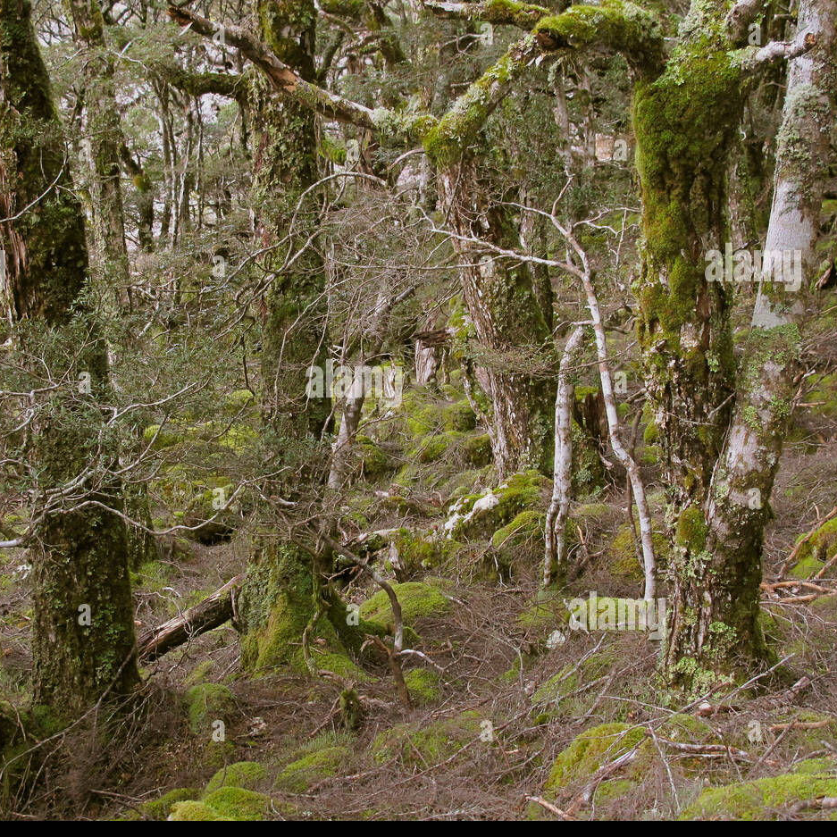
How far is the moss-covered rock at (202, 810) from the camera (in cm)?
416.4
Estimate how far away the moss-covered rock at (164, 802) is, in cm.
475.4
